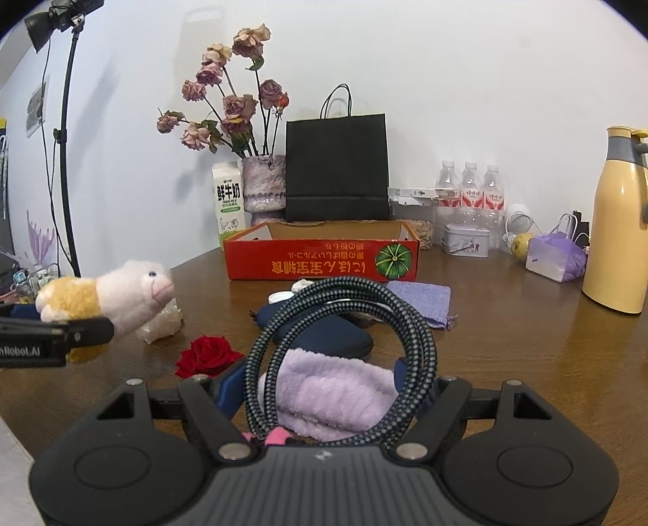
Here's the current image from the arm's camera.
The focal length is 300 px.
The Euclidean distance from the dark blue pouch located at (328, 332) to the black paper bag located at (336, 166) measures 51.1 centimeters.
As the crow flies, the lilac fluffy cloth located at (332, 393) to the flower vase located at (263, 186) is 63.9 centimeters.
The camera's distance to the open red cardboard box located at (324, 259) comes out to 47.2 centimeters.
Relative to the camera, the purple cloth located at (425, 300) sits at a depth of 38.8 centimeters.
The Euclidean distance from the purple cloth located at (425, 300) to the milk carton located at (229, 206) measures 54.5 centimeters.
